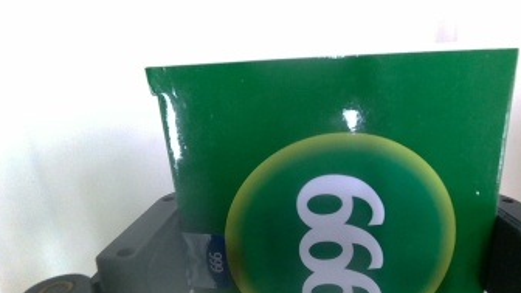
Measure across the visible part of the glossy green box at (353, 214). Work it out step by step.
Physical size ~ 7.2 cm
Edge pixels: (182, 221), (495, 209)
Apparent size = sqrt((495 - 182)**2 + (221 - 209)**2) = 313 px
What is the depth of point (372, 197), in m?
0.073
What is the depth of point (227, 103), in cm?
6.9
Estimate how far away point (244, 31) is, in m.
0.179
